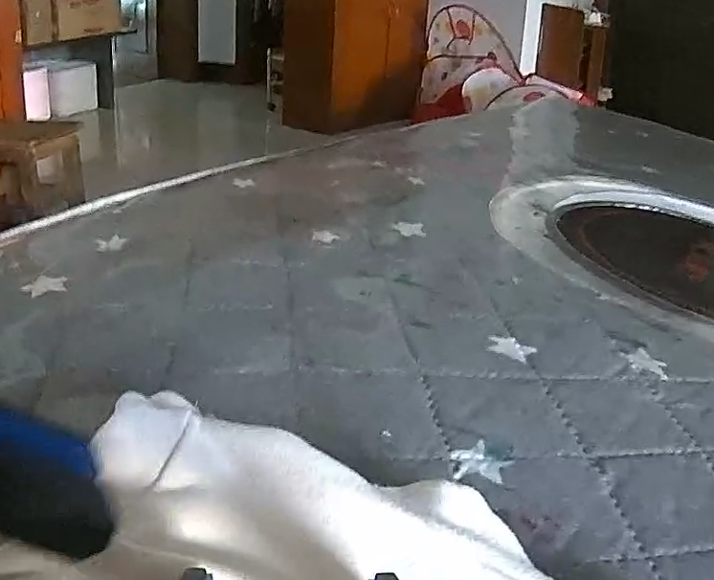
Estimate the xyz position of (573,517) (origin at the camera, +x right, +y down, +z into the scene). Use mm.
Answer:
(74, 73, 221)

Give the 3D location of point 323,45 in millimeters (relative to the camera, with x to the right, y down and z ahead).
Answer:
(-144, -1206, 3351)

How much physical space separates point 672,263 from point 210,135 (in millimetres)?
3197

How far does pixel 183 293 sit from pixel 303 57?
3308mm

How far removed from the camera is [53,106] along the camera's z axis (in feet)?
11.957

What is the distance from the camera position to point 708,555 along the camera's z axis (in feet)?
0.679

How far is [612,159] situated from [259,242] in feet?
1.530

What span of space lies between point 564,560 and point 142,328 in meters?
0.205

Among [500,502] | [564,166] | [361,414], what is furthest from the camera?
[564,166]

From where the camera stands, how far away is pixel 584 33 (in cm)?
377.7

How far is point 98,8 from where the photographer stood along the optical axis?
3.672m

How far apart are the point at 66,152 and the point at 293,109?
5.980 ft

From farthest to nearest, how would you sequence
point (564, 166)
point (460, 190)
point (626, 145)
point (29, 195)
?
point (29, 195) > point (626, 145) > point (564, 166) > point (460, 190)

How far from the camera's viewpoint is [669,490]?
0.237m

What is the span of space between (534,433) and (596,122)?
0.758m

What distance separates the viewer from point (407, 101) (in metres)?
3.893

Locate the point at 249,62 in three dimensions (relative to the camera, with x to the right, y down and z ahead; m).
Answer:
(-0.663, -1.494, 4.434)

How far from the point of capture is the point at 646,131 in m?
0.915

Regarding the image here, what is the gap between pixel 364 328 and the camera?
12.74 inches

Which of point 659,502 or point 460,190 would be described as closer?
point 659,502

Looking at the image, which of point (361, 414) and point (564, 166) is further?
point (564, 166)

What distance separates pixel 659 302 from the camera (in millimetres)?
392

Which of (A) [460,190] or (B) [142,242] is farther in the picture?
(A) [460,190]
